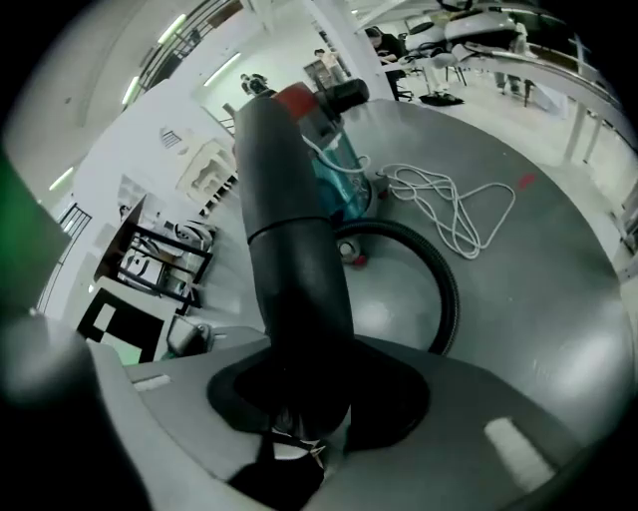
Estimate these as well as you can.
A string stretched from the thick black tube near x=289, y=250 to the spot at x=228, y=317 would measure 0.871 m.
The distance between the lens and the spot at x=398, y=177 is 0.505 m.
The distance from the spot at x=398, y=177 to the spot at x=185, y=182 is 2.929 m.
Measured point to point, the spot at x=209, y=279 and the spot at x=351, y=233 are 1.213 m apart.
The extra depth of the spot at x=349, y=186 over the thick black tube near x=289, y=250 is 0.251 m.
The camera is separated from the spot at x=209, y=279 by 1.073 m.
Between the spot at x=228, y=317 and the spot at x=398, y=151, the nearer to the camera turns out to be the spot at x=398, y=151.
